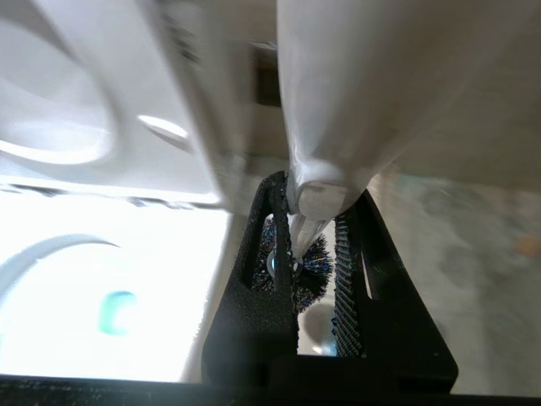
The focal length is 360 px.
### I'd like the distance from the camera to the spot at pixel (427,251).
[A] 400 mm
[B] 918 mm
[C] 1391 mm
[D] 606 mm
B

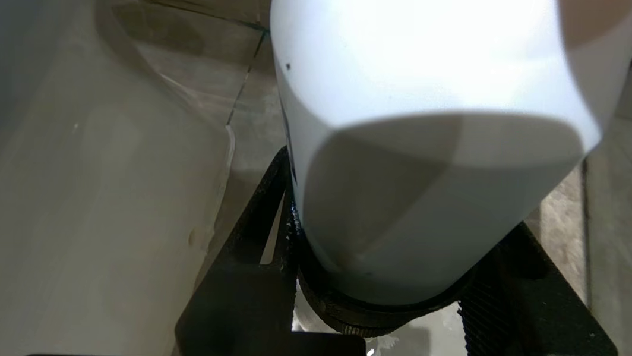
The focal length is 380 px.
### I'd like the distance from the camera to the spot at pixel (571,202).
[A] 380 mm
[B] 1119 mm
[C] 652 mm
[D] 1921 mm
A

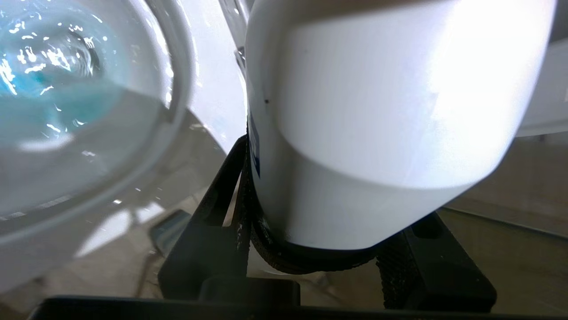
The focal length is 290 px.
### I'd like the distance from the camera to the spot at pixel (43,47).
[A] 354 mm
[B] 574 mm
A

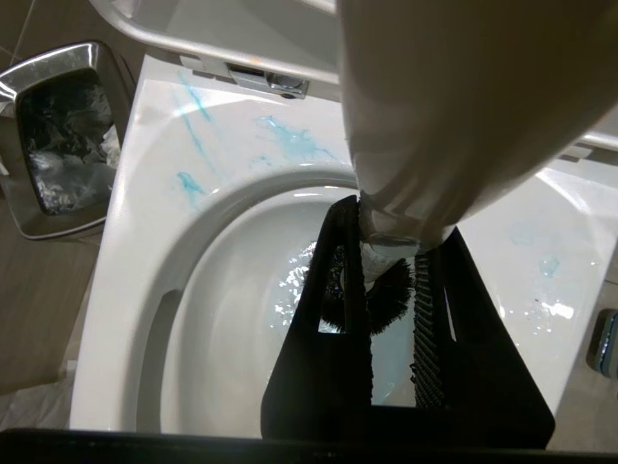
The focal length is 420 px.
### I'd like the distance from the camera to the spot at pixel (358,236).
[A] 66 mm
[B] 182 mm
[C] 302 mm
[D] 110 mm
D

